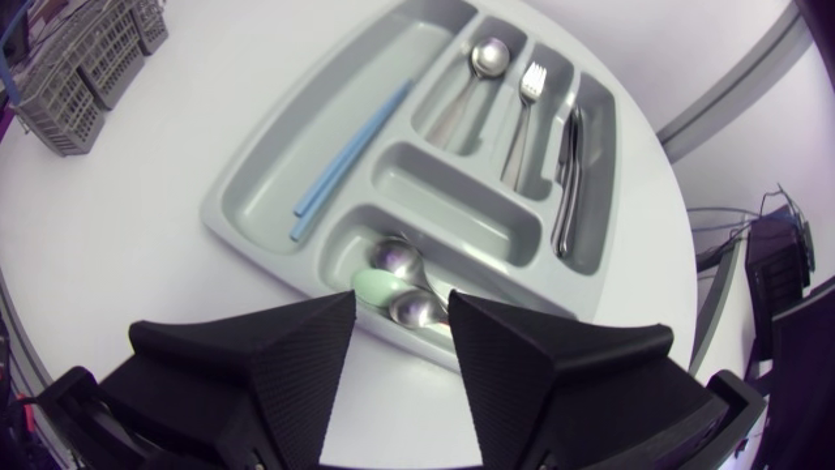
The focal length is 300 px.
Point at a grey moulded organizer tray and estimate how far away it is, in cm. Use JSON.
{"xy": [422, 191], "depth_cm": 22.2}
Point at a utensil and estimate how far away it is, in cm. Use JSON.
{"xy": [317, 195], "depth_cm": 21.3}
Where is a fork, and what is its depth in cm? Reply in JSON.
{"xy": [531, 84], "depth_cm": 29.9}
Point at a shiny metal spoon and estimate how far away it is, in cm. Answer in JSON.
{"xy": [415, 311], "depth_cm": 18.4}
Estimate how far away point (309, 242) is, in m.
0.169
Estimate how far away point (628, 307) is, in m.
0.238
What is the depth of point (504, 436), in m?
0.067
